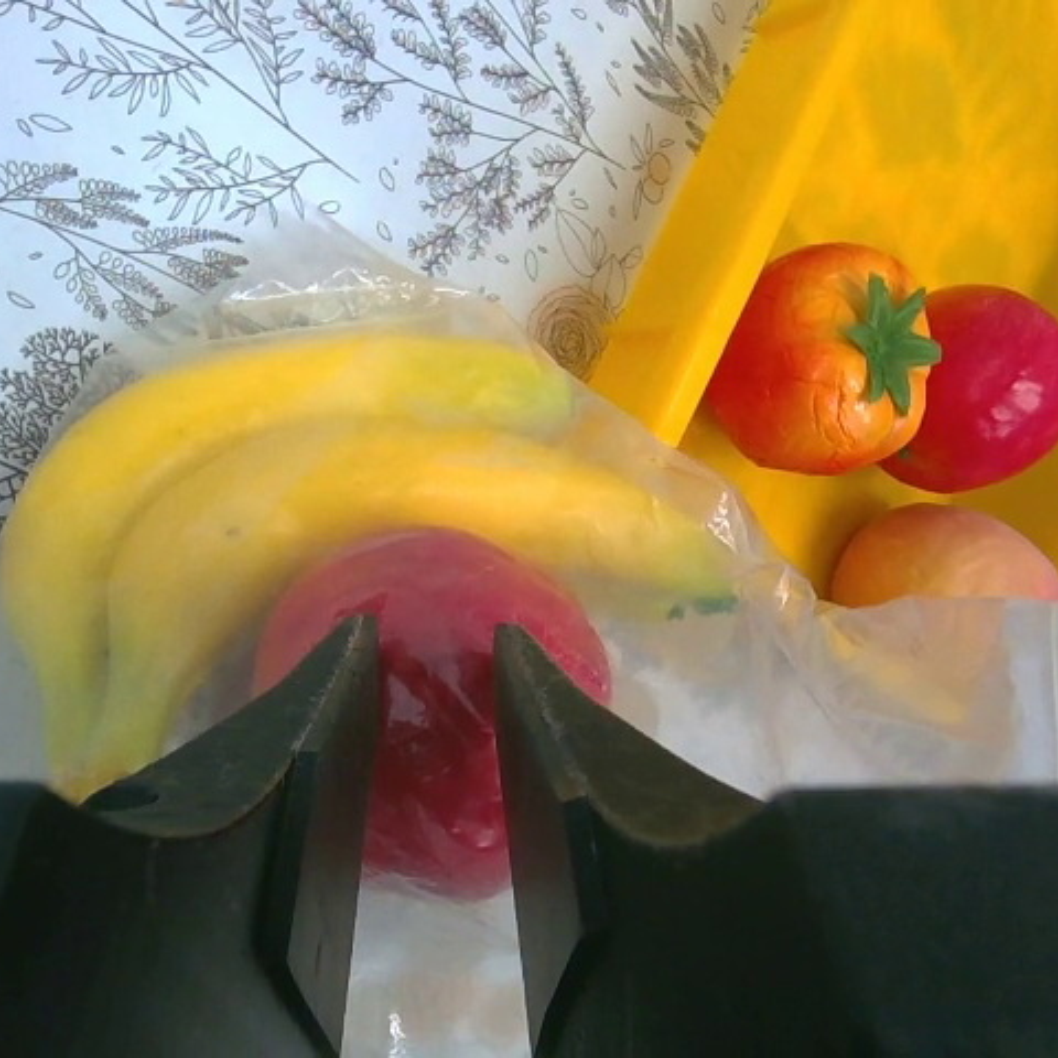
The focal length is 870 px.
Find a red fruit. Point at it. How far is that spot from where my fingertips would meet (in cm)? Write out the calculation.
Where the fingertips would meet: pixel (433, 641), depth ≈ 14.9 cm
Red fruit: pixel (1010, 375), depth ≈ 30.5 cm
Ahead = object depth - fingertip depth = 30.5 - 14.9 = 15.6 cm
Right of the fingertips ≈ 20.4 cm
Down from the fingertips ≈ -7.5 cm
Distance = √(ahead² + right² + down²) = √(15.6² + 20.4² + (-7.5)²) = 26.8 cm
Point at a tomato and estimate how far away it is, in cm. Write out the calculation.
Location: (818, 380)
Edges: (784, 468), (883, 254)
Apparent size = √((883 - 784)² + (468 - 254)²) = 236 px
Actual size ≈ 7.5 cm
Distance = focal length × actual size / apparent size = 870 × 7.5 / 236 = 27.6 cm
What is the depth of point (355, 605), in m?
0.163
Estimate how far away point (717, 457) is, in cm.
33.4
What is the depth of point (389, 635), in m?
0.160
